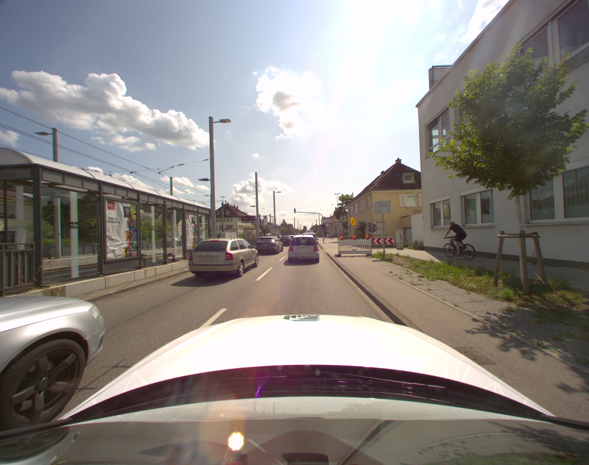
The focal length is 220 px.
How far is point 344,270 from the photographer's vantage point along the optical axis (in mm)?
9130

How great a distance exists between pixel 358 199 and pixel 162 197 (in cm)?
2511

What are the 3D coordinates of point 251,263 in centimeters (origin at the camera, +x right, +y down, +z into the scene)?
(-213, 143, 1004)

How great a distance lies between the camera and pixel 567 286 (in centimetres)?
482

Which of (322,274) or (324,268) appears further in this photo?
(324,268)

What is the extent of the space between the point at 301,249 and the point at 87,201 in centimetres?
884

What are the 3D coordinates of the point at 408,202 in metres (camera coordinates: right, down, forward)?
(12.29, -3.15, 24.61)

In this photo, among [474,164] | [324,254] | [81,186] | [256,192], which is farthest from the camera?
[256,192]

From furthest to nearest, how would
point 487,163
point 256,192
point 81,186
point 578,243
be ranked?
point 256,192 → point 578,243 → point 81,186 → point 487,163

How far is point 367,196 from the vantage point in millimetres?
26162

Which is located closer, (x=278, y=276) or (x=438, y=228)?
(x=278, y=276)

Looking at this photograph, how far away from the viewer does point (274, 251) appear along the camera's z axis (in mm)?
17325

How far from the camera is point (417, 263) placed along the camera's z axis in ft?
29.3

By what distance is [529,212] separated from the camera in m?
8.26

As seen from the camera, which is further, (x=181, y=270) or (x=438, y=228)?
(x=438, y=228)

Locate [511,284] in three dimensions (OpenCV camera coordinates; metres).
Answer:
(4.49, 1.11, 4.64)

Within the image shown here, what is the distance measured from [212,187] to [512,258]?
15411 mm

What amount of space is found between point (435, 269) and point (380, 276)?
1907 millimetres

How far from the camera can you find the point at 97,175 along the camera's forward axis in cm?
632

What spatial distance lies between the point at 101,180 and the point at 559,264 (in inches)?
568

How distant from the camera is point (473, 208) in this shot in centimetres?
1134

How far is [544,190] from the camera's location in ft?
26.4

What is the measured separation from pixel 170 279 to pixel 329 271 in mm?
6039
